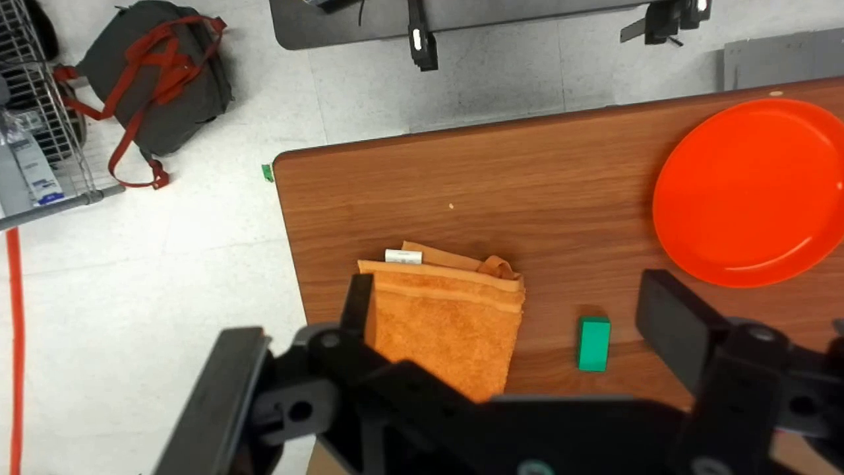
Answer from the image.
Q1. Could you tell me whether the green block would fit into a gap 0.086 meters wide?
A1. Yes.

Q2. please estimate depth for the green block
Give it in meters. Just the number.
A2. 0.532

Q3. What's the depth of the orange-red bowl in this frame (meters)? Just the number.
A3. 0.478

